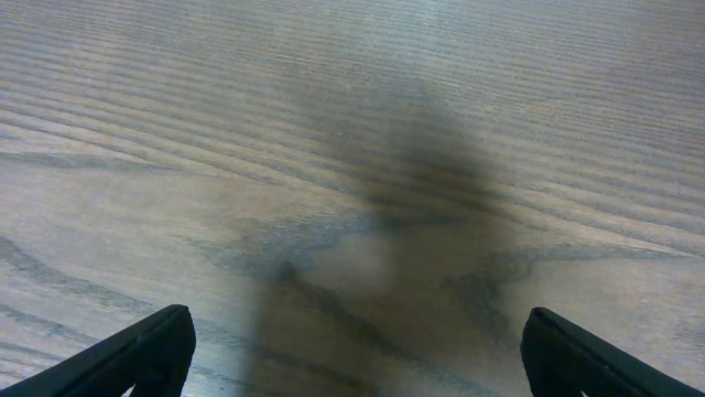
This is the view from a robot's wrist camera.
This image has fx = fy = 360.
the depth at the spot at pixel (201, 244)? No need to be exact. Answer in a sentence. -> The camera sees the spot at pixel (201, 244) at a depth of 7 in.
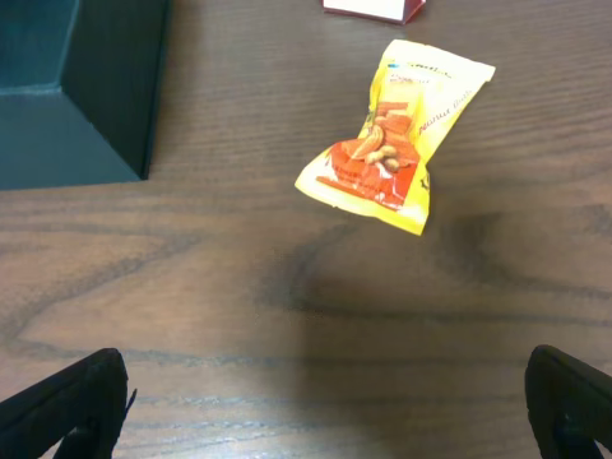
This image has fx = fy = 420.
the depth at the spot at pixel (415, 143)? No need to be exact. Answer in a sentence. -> The camera sees the spot at pixel (415, 143) at a depth of 9 in.
